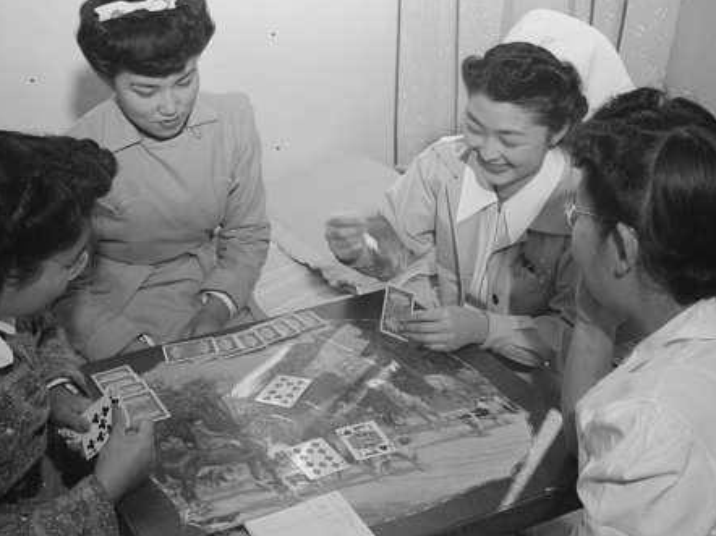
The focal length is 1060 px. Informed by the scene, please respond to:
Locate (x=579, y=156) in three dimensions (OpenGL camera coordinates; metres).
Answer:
(0.32, 0.16, -1.53)

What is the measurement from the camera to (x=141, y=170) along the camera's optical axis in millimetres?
1746

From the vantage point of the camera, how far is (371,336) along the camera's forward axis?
6.12 ft

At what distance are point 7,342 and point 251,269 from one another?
430mm

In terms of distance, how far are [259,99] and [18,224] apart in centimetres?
48

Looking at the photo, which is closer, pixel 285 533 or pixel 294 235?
pixel 285 533

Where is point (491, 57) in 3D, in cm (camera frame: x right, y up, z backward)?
(23, 36, -178)

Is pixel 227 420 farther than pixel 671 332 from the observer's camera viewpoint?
Yes

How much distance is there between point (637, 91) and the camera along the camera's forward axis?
64.5 inches

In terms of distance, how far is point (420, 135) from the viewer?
1847 mm

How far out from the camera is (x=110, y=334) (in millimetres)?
1833

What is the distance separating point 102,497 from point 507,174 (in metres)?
0.84

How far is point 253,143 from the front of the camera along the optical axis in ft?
5.91

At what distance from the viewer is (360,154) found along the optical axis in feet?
6.19

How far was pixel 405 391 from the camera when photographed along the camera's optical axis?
1790mm

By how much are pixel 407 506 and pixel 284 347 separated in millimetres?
384

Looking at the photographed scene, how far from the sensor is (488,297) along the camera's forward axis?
187 cm

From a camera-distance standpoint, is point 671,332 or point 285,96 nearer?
point 671,332

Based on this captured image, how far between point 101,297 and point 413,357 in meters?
0.55

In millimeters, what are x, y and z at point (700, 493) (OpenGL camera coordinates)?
(438, -288, -1347)

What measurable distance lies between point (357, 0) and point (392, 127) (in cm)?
23
